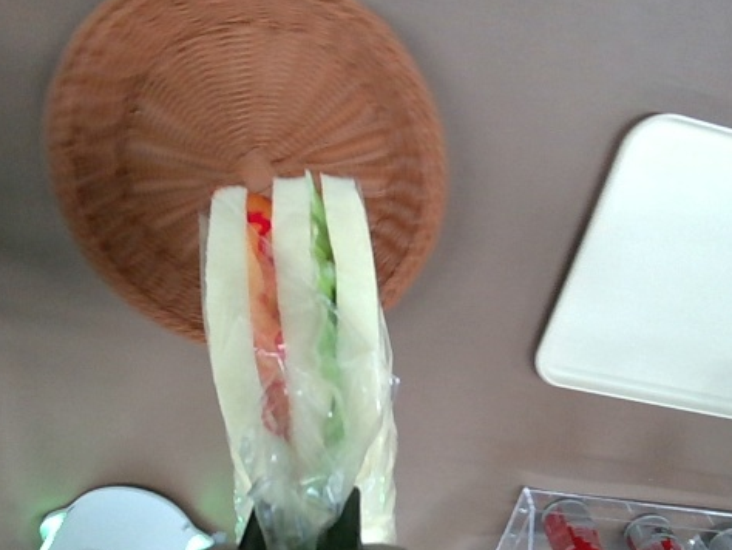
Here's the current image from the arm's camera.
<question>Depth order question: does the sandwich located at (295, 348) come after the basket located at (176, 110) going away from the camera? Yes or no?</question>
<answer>no</answer>
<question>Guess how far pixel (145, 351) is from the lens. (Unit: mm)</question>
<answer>Roughly 577 millimetres from the viewpoint.</answer>
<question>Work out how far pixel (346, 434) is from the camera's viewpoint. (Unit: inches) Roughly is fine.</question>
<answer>Somewhere near 6 inches.</answer>
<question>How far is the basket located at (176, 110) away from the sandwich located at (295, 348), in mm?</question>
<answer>Close to 379 millimetres.</answer>
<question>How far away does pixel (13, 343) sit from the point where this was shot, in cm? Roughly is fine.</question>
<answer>I'd estimate 57 centimetres.</answer>
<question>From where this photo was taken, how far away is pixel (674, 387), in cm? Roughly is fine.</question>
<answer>59 centimetres.</answer>
